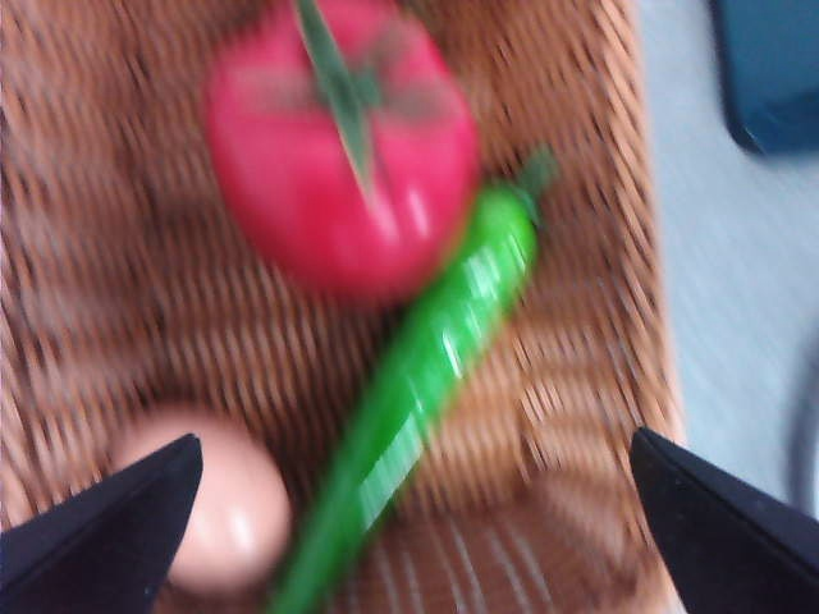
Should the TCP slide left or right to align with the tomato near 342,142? Looks like left.
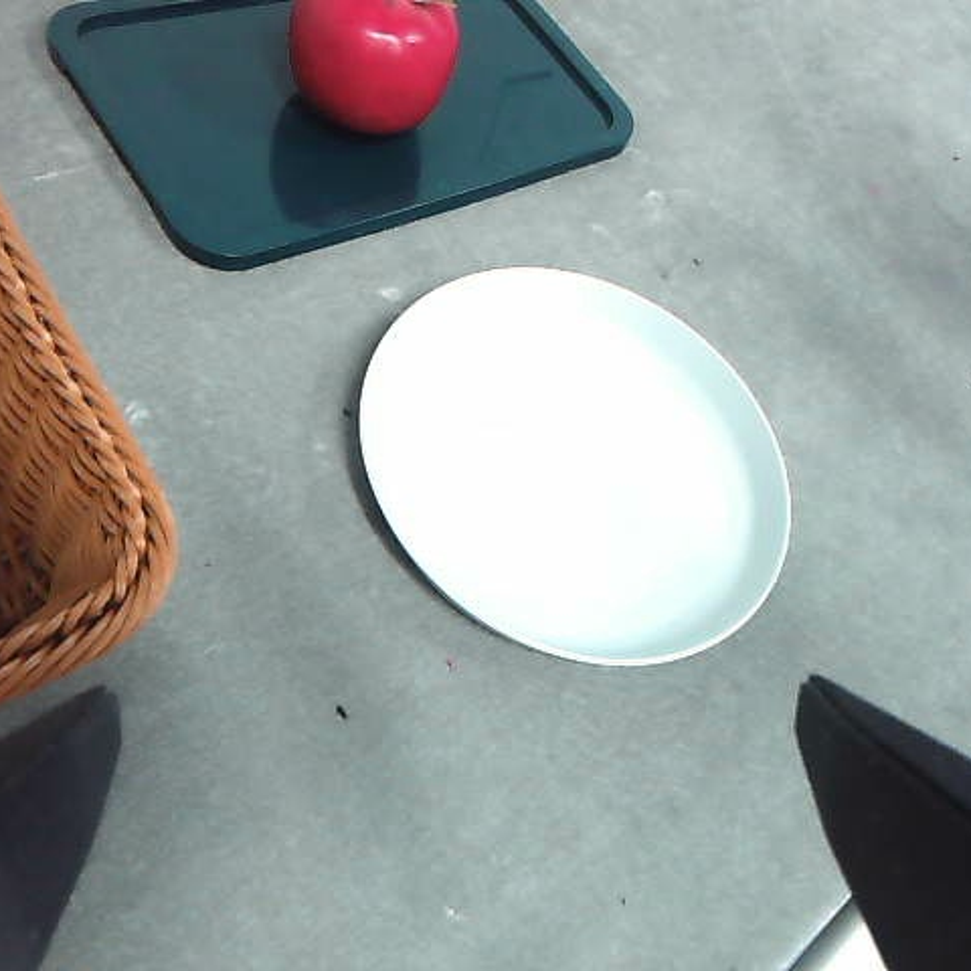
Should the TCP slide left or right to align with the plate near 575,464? Looks like right.
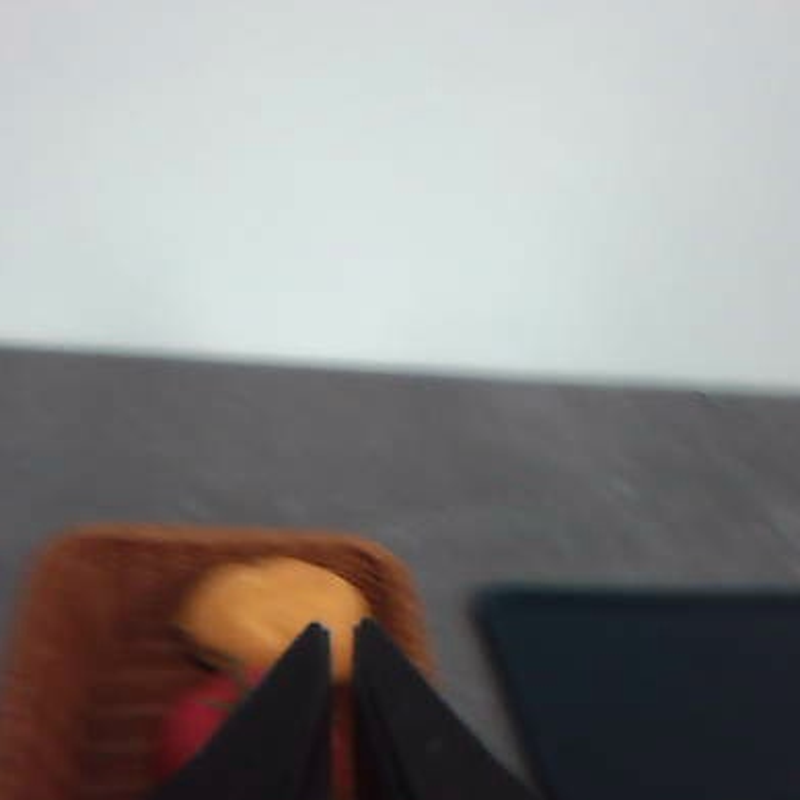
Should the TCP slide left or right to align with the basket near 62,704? Looks like left.
